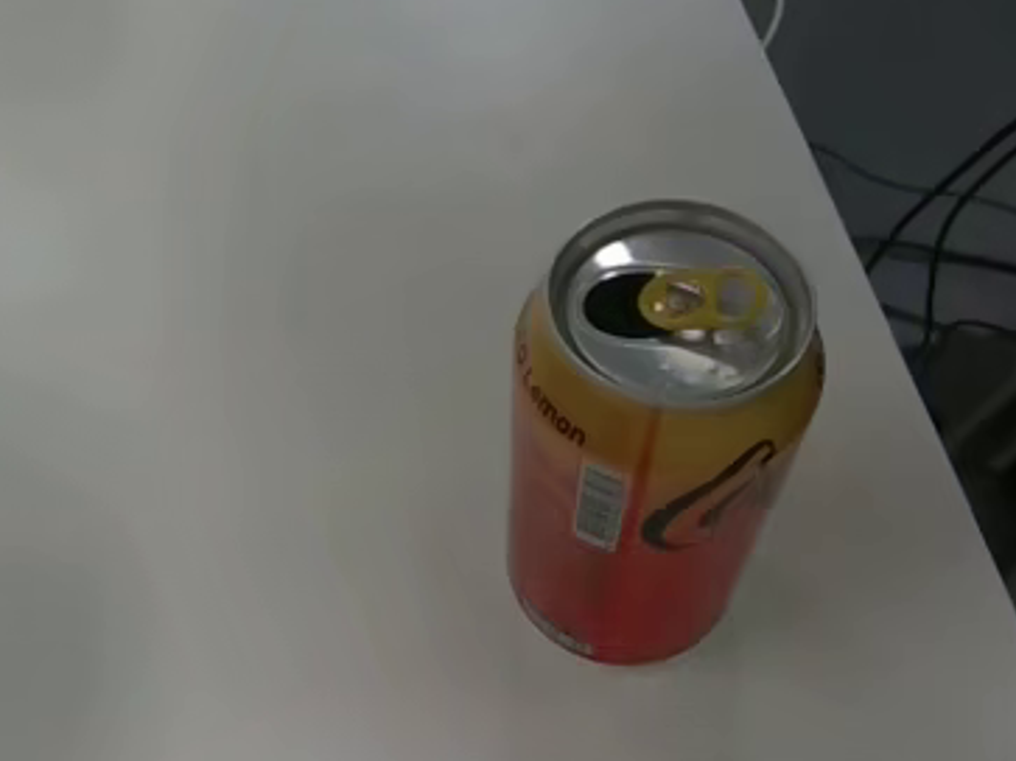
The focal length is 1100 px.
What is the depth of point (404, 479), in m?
0.35
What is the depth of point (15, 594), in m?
0.34
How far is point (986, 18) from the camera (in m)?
1.61
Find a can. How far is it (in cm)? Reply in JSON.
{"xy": [653, 393], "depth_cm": 21.6}
